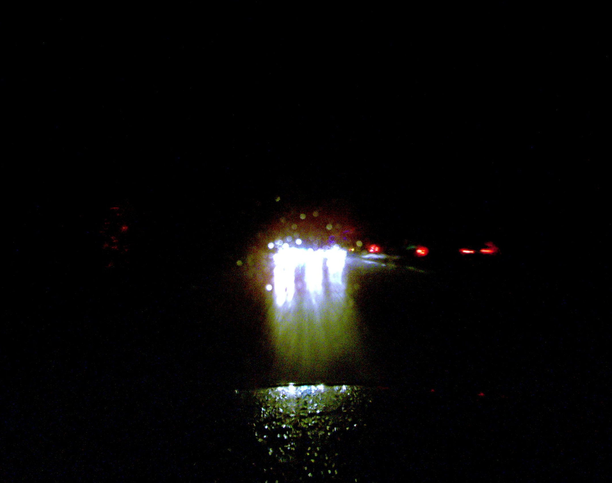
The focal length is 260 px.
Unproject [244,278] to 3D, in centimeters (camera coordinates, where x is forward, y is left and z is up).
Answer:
(1702, 402, -243)

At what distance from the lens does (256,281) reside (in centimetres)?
1508

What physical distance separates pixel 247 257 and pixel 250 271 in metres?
16.3

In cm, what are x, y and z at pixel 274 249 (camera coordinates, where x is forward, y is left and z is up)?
(6974, 847, -212)

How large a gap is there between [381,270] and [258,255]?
117 feet

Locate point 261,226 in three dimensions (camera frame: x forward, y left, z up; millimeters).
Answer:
(43874, 7340, 2457)

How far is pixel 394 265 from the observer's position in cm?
2185

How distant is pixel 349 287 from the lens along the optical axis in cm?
1133

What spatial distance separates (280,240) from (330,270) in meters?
45.4

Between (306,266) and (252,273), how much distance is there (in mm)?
8179

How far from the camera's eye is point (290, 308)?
7.60 m

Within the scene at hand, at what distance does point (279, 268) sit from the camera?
83.3 feet

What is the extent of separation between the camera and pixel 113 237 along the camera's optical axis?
16324 mm

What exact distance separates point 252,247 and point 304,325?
46.0 meters

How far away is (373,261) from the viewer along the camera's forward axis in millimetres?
29407

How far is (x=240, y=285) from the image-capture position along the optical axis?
13373 mm

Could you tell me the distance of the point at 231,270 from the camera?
24478 millimetres
